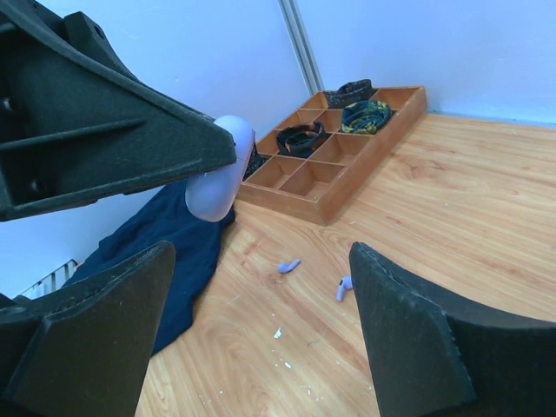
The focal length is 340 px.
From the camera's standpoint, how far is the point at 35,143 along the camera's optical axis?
11.5 centimetres

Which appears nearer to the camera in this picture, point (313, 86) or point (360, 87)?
point (360, 87)

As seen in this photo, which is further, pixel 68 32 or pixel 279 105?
pixel 279 105

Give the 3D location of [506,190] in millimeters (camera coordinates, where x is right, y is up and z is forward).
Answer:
(293, 20, 426)

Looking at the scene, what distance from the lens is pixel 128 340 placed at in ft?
0.343

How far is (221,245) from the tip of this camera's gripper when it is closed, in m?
0.430

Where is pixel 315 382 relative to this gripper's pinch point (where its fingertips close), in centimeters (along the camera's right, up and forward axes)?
(4.6, -15.5, 18.4)

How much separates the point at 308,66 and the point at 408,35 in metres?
0.309

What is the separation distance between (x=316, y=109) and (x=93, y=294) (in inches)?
27.30

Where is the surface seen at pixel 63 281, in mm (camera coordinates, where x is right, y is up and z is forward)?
(-427, -153, 675)

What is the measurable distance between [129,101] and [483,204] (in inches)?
17.21

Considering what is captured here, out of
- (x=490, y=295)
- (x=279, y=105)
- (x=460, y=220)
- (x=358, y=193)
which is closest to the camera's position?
(x=490, y=295)

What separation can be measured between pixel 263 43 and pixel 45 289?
2.374ft

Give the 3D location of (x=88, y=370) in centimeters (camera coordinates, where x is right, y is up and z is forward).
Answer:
(-4.6, -4.0, 8.2)

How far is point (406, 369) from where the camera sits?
0.088 metres

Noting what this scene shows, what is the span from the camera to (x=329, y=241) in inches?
18.77

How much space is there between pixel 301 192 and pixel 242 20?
45.7cm

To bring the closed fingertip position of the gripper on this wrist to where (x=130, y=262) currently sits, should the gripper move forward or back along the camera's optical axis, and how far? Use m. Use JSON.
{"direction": "back", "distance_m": 0.034}

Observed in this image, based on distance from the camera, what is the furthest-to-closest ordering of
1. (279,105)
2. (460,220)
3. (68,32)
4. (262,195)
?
(279,105)
(262,195)
(460,220)
(68,32)

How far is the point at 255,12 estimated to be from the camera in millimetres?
774

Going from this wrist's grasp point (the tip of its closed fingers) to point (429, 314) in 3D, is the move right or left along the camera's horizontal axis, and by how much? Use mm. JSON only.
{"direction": "right", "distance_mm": 41}

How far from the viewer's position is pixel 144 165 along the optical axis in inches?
4.93

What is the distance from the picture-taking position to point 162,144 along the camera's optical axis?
12.5 centimetres

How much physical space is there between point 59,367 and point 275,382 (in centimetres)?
31.8

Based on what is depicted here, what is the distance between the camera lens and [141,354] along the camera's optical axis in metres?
0.115

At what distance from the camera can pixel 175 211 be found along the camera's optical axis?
67.9 cm

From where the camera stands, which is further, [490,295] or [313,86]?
[313,86]
